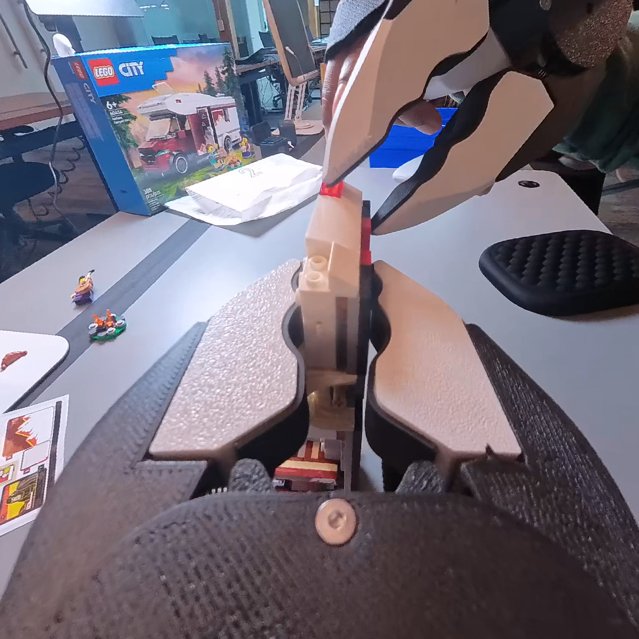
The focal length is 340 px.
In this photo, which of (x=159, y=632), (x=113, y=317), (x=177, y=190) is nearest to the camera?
(x=159, y=632)

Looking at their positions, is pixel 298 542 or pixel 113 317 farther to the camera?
pixel 113 317

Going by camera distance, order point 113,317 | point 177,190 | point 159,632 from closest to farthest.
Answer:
point 159,632 → point 113,317 → point 177,190

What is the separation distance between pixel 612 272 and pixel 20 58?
5958 millimetres

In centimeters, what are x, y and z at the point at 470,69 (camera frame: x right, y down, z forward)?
(6.7, -11.2, 13.8)

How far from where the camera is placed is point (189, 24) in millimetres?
4276

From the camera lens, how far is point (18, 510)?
237 mm

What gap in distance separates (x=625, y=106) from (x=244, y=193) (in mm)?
462

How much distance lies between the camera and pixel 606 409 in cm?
24.8

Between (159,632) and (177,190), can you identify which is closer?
(159,632)

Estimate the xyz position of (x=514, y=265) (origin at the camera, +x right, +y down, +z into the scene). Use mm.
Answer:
(214, -62, 356)

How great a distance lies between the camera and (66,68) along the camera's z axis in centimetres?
44.6

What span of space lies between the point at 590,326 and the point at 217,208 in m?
0.508

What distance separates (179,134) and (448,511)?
2.150 feet

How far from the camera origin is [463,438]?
6.7 cm

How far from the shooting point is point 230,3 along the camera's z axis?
424.6cm

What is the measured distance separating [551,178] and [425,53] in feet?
2.060

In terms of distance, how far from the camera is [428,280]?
38.1cm

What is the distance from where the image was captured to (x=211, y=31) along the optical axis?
443.2cm

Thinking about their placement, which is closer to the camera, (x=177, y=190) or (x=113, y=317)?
(x=113, y=317)

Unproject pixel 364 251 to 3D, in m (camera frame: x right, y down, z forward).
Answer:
(0.016, -0.026, 0.120)

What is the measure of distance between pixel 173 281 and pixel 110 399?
0.541 feet

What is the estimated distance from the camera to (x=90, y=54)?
42.7 centimetres
